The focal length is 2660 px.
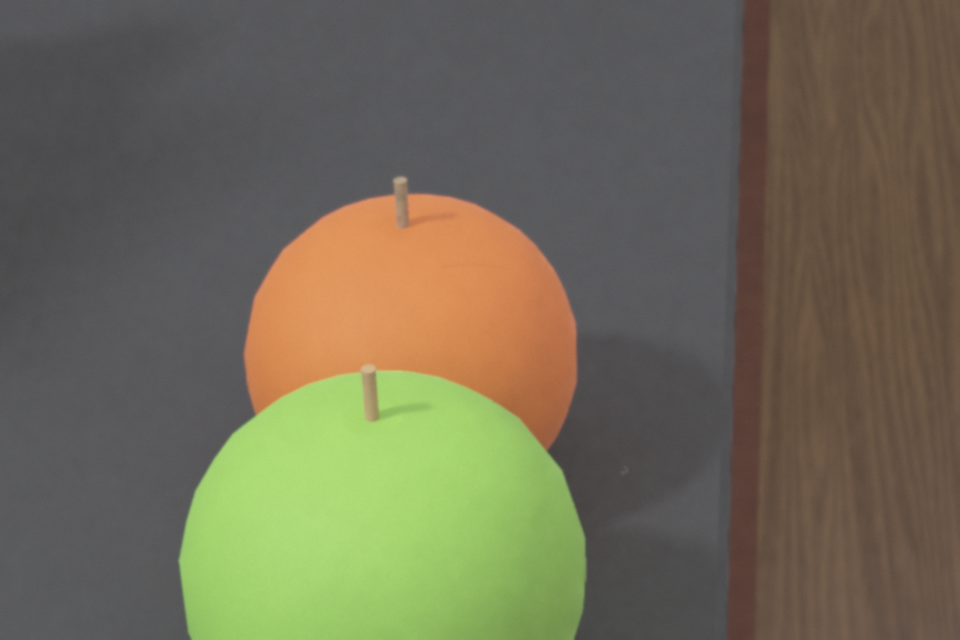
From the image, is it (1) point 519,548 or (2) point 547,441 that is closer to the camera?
(1) point 519,548

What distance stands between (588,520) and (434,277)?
6.4 centimetres

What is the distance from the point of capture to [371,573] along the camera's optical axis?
434 millimetres

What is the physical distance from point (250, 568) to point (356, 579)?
0.75 inches

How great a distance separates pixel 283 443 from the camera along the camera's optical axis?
17.72 inches

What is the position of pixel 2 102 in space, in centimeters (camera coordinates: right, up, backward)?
(-12.3, 5.6, -68.5)

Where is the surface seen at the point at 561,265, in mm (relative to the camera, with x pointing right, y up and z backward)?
(19, 13, -610)

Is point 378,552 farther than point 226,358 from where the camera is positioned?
No

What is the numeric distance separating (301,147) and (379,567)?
242mm

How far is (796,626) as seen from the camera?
167.4cm

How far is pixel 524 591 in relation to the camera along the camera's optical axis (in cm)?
44.4

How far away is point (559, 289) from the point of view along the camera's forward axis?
1.711 feet

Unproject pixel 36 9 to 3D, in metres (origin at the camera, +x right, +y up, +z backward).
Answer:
(-0.121, 0.085, -0.728)

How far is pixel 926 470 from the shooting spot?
1.802 m

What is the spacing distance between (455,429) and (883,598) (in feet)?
4.197

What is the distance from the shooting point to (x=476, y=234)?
1.680 feet

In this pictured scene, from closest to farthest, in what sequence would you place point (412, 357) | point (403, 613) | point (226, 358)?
point (403, 613)
point (412, 357)
point (226, 358)

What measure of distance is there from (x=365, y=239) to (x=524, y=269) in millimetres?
31

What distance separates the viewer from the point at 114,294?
608 millimetres

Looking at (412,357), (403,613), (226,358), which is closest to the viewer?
(403,613)

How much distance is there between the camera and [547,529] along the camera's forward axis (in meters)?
0.451

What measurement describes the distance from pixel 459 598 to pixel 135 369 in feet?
0.544

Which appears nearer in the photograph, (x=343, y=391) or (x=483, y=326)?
(x=343, y=391)
